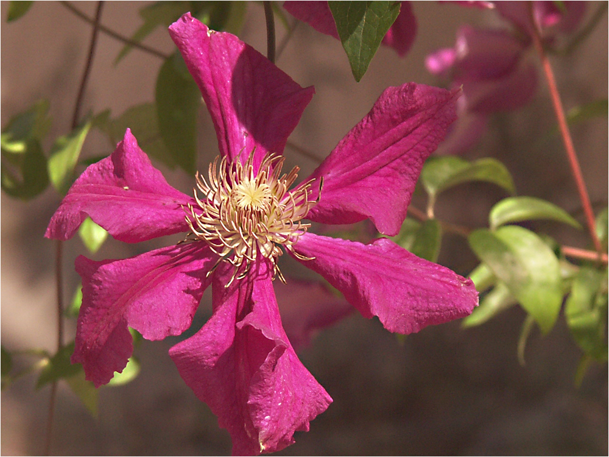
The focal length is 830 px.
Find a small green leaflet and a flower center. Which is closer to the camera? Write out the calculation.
Small green leaflet: at (178, 112), depth ≈ 27.6 cm
Flower center: at (249, 212), depth ≈ 21.7 cm
Comparison: 21.7 < 27.6
Closer: flower center
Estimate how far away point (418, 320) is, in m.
0.198
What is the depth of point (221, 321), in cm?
20.4
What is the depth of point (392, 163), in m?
0.209
